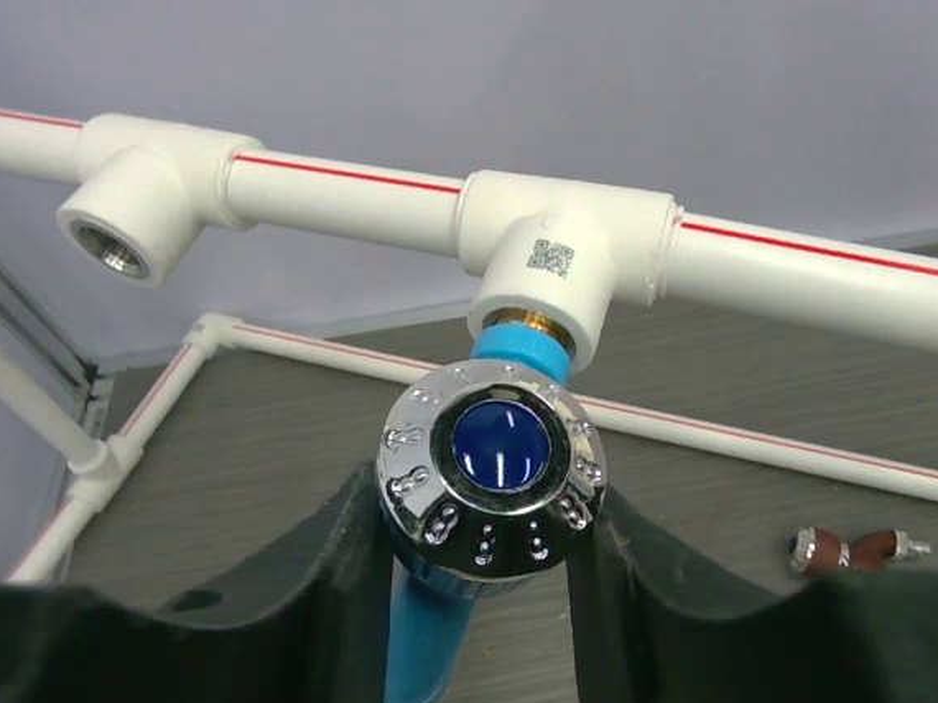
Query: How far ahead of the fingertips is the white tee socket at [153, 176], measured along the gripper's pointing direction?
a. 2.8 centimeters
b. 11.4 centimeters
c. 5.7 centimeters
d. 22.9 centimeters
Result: b. 11.4 centimeters
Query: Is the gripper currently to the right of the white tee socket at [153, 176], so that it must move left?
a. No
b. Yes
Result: b. Yes
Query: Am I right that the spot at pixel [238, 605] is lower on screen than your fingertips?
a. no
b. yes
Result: b. yes
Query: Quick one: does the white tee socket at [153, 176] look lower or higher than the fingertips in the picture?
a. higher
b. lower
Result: a. higher
